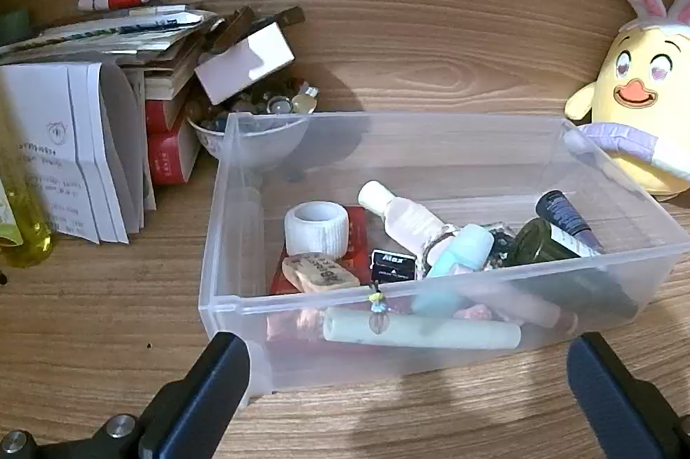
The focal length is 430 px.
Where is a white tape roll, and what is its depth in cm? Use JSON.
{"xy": [317, 227], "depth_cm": 23.6}
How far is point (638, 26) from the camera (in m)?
0.344
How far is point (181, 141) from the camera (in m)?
0.289
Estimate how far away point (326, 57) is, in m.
0.373
